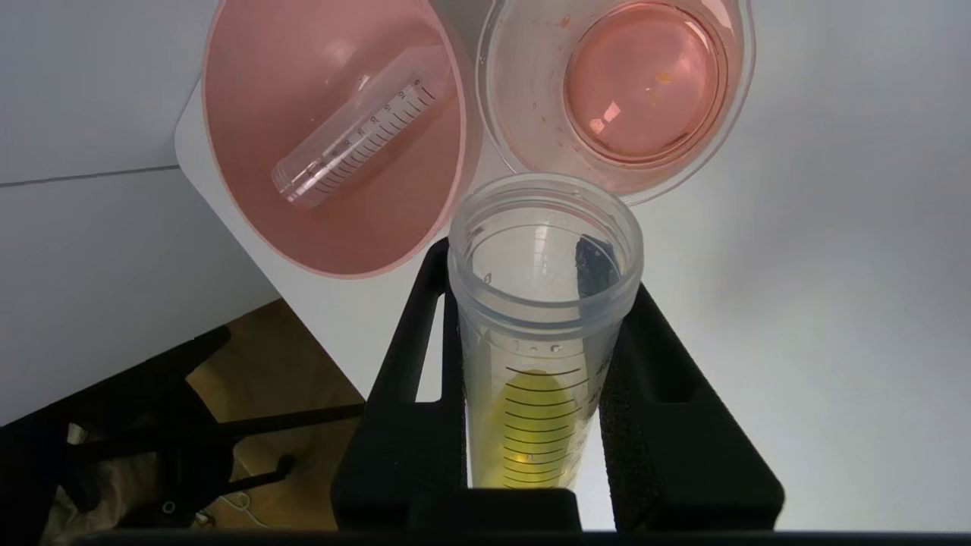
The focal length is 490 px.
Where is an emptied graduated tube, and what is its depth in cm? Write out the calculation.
Position in the image: (357, 124)
Endpoints: (345, 103), (383, 146)
Apparent size = √((383 - 345)² + (146 - 103)²) = 57 px
Real size ≈ 2.9 cm
Depth = focal length × real size / apparent size = 490 × 2.9 / 57 = 24.9 cm
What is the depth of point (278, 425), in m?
1.117
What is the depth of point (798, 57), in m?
0.211
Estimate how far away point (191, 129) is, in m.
0.367
